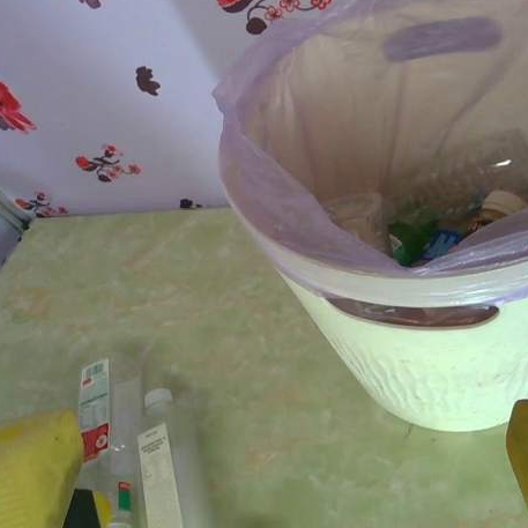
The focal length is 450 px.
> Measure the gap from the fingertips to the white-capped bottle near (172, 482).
39.0 cm
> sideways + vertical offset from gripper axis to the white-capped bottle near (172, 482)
10.8 cm to the left, 30.2 cm down
